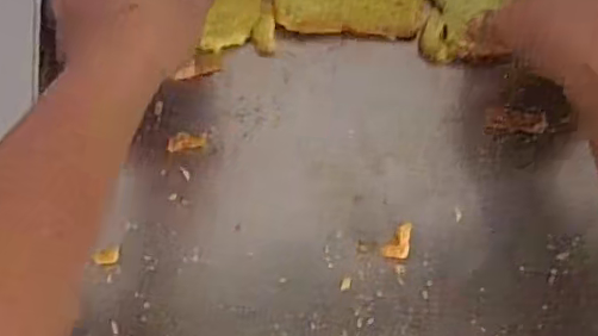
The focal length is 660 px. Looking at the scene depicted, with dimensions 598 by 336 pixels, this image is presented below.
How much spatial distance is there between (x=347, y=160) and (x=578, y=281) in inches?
6.31

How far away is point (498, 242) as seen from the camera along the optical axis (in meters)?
0.417

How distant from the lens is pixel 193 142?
43.9cm

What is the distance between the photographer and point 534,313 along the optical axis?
0.400 m

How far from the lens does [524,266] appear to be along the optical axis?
1.348ft

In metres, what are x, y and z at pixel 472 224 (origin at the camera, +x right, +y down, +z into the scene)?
(0.109, 0.036, 0.421)

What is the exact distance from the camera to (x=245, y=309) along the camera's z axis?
401mm

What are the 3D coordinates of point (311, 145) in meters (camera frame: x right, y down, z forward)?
(0.008, -0.014, 0.442)

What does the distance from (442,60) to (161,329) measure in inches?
10.07

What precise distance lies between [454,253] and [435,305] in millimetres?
36

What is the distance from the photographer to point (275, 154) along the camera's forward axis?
0.439 meters

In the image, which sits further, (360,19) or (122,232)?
(360,19)

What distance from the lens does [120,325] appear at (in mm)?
392

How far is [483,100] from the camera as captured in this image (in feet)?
1.477

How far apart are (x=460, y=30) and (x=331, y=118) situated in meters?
0.104

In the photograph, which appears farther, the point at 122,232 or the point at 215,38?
the point at 215,38

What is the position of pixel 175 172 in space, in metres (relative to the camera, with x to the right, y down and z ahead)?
(-0.080, 0.003, 0.429)

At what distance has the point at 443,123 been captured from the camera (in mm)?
446

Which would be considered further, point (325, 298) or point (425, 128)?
point (425, 128)

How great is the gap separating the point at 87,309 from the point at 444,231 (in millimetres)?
227

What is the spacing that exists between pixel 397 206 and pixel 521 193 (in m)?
0.079
